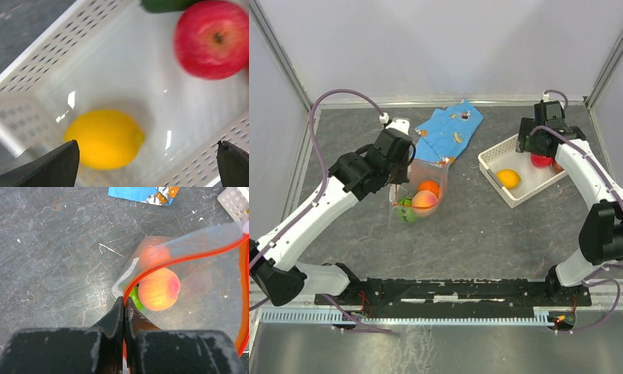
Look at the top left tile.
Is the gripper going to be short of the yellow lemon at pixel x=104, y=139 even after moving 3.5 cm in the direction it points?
yes

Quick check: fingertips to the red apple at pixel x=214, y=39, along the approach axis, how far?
11.4 cm

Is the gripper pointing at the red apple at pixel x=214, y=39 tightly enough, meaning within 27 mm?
no

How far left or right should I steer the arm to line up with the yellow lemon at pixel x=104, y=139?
left 4.4 cm

